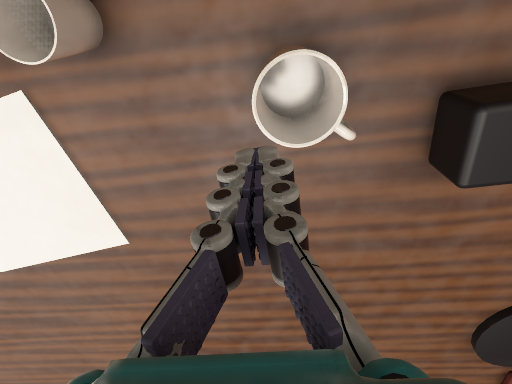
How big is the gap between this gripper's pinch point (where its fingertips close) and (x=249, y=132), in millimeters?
235

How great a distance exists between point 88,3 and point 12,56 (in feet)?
0.323

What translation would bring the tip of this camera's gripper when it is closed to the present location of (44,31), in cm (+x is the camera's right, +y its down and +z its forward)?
(-23.5, -16.9, 15.1)

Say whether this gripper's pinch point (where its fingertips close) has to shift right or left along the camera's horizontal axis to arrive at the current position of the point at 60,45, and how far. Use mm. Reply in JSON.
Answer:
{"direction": "left", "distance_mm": 182}

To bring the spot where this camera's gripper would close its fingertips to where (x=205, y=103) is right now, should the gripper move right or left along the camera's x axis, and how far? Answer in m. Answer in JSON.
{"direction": "left", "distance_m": 0.067}

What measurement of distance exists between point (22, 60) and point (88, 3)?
9.7cm

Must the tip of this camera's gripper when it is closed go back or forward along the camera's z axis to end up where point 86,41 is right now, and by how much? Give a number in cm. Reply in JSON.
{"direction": "forward", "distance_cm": 14.0}

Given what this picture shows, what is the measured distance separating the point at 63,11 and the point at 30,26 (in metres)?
0.072

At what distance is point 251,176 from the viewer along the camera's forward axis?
12.8cm

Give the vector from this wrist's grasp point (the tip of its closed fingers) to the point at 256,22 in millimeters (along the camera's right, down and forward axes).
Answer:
(-1, -183, 156)

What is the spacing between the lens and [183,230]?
0.467 m

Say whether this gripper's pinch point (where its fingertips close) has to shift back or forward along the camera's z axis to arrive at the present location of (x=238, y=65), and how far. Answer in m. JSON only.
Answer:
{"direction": "forward", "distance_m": 0.180}

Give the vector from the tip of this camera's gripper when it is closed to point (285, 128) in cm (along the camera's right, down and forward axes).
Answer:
(3.3, -6.6, 16.6)

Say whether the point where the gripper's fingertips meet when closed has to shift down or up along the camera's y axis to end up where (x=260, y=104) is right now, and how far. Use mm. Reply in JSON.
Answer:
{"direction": "up", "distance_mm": 90}

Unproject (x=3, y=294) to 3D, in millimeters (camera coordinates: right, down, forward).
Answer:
(-537, 218, 579)

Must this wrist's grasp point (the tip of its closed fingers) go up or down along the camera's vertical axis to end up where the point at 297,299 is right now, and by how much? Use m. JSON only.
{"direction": "down", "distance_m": 0.038}

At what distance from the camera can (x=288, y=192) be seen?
0.108 meters

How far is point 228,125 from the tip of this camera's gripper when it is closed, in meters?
0.237

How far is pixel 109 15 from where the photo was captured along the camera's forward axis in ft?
1.011

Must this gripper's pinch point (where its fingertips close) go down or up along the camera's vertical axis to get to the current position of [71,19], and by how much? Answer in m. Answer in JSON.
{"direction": "up", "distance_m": 0.155}
